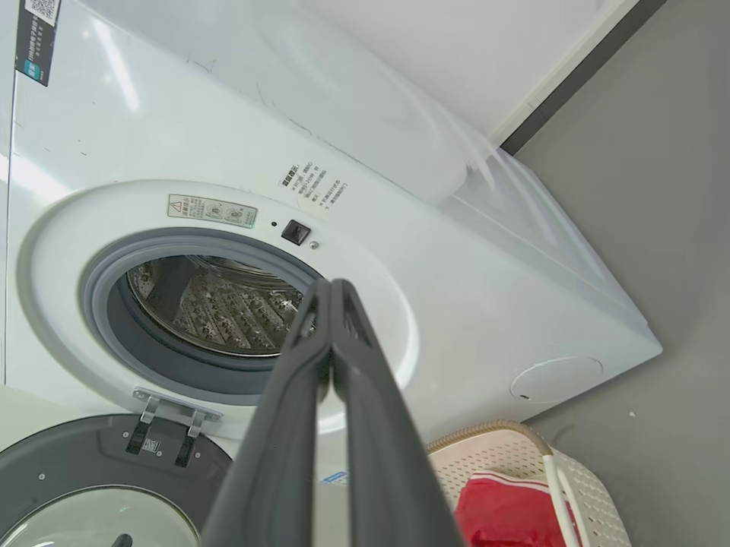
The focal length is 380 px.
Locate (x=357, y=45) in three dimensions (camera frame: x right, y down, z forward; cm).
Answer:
(-1.4, -42.0, 68.2)

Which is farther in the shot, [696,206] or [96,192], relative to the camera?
[696,206]

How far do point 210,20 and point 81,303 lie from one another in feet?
1.156

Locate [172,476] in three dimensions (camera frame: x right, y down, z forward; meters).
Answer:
(-0.292, 0.310, 0.542)

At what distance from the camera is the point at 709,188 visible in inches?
21.44

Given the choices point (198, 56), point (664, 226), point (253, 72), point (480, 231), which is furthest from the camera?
point (664, 226)

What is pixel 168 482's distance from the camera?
21.16 inches

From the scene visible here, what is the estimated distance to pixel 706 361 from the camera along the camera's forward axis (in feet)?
1.537

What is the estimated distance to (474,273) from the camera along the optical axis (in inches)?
14.98

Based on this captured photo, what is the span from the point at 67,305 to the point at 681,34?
41.64 inches

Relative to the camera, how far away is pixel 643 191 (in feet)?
2.055

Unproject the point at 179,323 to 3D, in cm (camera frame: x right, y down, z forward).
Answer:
(-32.3, 8.6, 62.4)

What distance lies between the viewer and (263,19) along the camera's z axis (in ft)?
1.361

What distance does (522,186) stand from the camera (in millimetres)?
662

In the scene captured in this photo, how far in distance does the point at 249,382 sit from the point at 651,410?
0.556 m

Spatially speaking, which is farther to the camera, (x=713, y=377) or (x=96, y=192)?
(x=713, y=377)

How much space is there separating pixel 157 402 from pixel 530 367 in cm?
54.2

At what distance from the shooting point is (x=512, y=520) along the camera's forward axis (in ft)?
1.498

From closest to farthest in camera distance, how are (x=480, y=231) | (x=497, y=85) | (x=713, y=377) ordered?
(x=480, y=231) < (x=713, y=377) < (x=497, y=85)

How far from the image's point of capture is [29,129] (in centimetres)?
26.6

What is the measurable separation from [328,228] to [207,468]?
463 mm

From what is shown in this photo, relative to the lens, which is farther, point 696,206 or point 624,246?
point 624,246

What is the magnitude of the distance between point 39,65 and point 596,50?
3.092 ft
